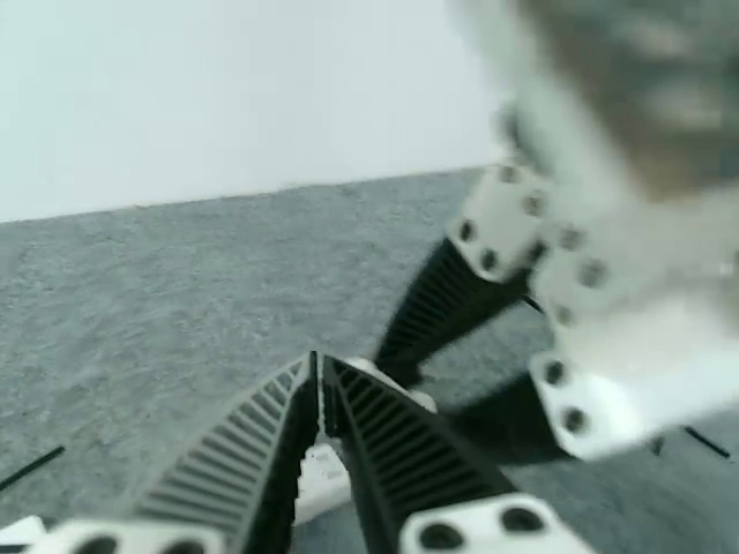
Question: Say the depth of the surface at 516,359. Use meters. Roughly is fine. Reply in plain English.
Answer: The surface at 516,359 sits about 0.37 meters away.

Question: Is it the surface at 206,386 or the surface at 407,405 that's farther from the camera? Reply in plain English.
Answer: The surface at 206,386, I'd say.

Question: Which would the camera see as farther away: the surface at 415,513 or the surface at 24,392? Reply in plain English.
Answer: My answer is the surface at 24,392.

